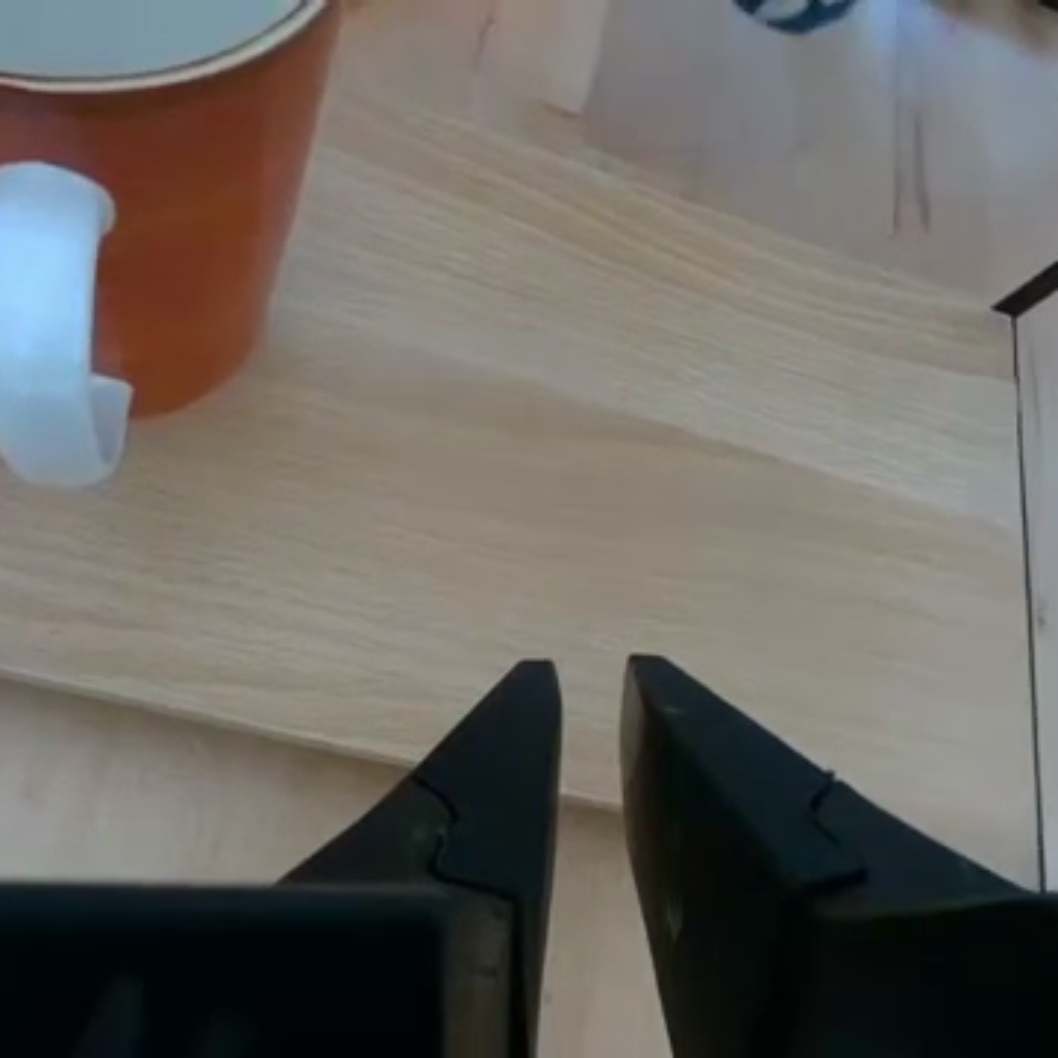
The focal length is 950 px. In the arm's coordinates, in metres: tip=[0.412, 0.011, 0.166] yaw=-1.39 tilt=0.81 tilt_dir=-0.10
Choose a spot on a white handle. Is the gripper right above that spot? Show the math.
White handle: at (42, 324)
Where the gripper would land: (401, 834)
Error right in the picture ≈ -0.072 m
Error up in the picture ≈ 0.055 m
Picture right, in the arm's axes = (cos(yaw), sin(yaw)) = (cos(-1.39), sin(-1.39)) = (0.180, -0.984)
Picture up, in the arm's axes = (-sin(yaw), cos(yaw)) = (0.984, 0.180)
Move = error right · picture right + error up · picture up = -0.072 · (0.180, -0.984) + 0.055 · (0.984, 0.180) = (0.041, 0.081) m
Target = tip + move = (0.412, 0.011) + (0.041, 0.081) = (0.453, 0.092) m
Length of the move = √(0.041² + 0.081²) = 0.091 m
Lined up (within 0.02 m)? 0.091 ≥ 0.02, so no
